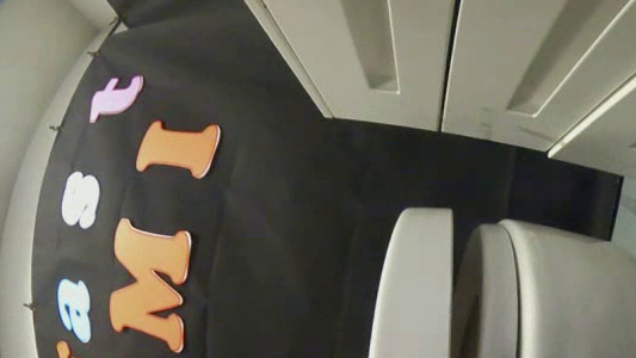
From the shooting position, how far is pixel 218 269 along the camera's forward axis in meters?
1.052

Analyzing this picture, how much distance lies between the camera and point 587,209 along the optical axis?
0.861m

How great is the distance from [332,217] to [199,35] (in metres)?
0.797

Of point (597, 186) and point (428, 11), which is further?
point (597, 186)

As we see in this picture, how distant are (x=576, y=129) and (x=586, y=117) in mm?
26

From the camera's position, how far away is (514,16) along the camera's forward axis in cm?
19.5

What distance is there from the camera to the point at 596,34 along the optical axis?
17.3 cm

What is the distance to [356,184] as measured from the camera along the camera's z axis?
0.987 meters

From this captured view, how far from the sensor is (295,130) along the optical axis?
1033 mm

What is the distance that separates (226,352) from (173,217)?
18.15 inches

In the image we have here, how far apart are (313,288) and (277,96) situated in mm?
590

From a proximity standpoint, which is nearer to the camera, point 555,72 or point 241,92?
point 555,72

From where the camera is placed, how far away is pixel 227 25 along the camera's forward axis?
1.119 metres

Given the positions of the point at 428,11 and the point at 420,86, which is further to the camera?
the point at 420,86

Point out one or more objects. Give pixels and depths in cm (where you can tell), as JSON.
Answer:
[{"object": "toilet lid", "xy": [483, 332]}, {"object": "bowl", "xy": [600, 344]}, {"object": "black cloth wall", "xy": [267, 272], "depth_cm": 102.4}]

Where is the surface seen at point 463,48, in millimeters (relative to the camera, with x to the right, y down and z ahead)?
(92, -111, 253)

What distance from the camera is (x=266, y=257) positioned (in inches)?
40.42

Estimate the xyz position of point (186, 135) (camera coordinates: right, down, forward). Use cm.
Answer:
(-39.2, -15.8, 110.3)
